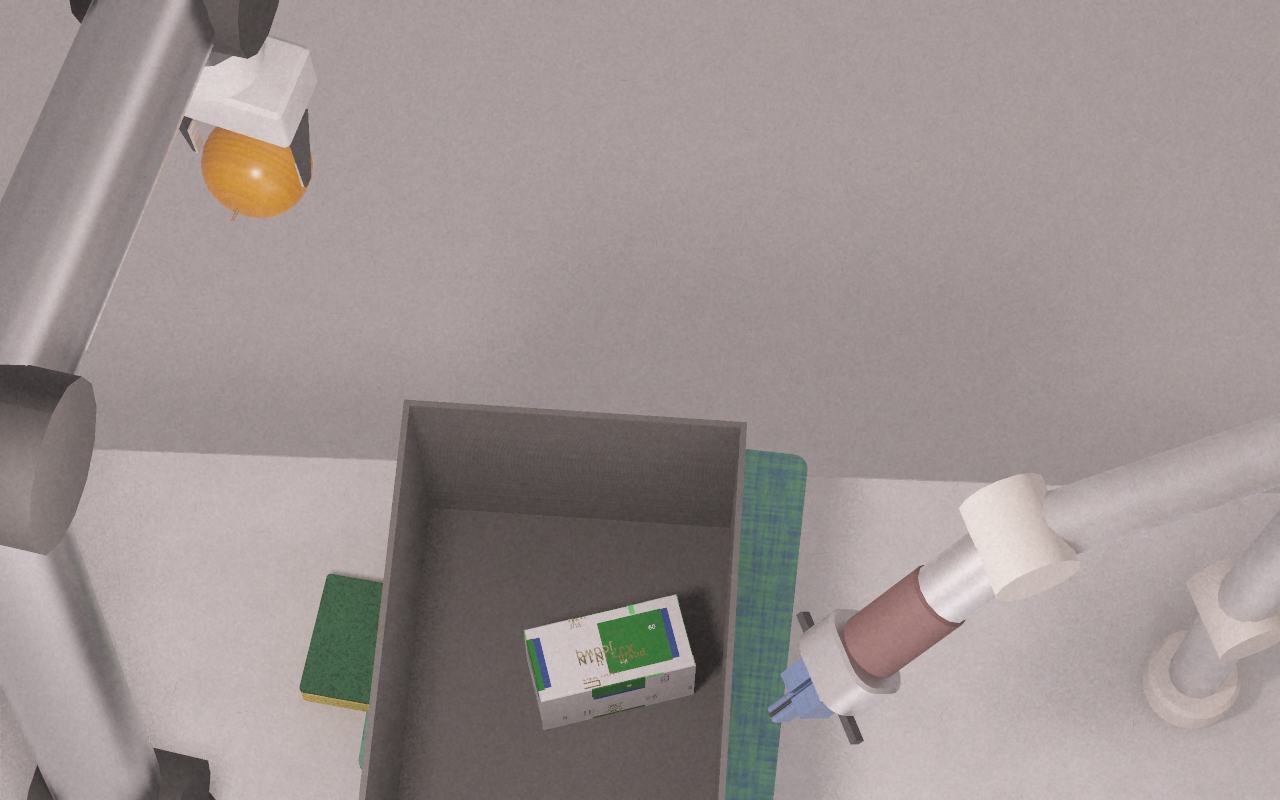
1. The sponge seen at column 343, row 644 vs pixel column 30, row 351, which is nearer the lens? Answer in a sentence.
Checking the sponge seen at column 343, row 644 against pixel column 30, row 351, the one with less depth is pixel column 30, row 351.
2. At what distance from the camera does the box seen at column 610, row 661 appear? No need to be exact. Answer in a sentence.
From where the picture was taken, the box seen at column 610, row 661 is about 2.1m away.
3. Quick one: how much further out is pixel column 369, row 448 than pixel column 612, row 474? No need to be exact. Answer in a sentence.
Subtracting the depth of pixel column 612, row 474 from that of pixel column 369, row 448 gives 0.9m.
4. I'd like to know which is nearer the camera: pixel column 1074, row 418 or pixel column 554, row 474. Answer in a sentence.
Pixel column 1074, row 418 and pixel column 554, row 474 differ in depth, and the closer of them is pixel column 554, row 474.
5. How far is pixel column 501, row 396 from me, looking through this camera? No need to be exact. Answer in a sentence.
The camera's distance to pixel column 501, row 396 comes out to 3.0m.
6. how far pixel column 30, row 351 from the sponge seen at column 343, row 644
No need to be exact. Answer in a sentence.
The distance separating pixel column 30, row 351 and the sponge seen at column 343, row 644 is roughly 0.7m.
7. Are the camera and pixel column 1276, row 400 less than 2m apart?
No.
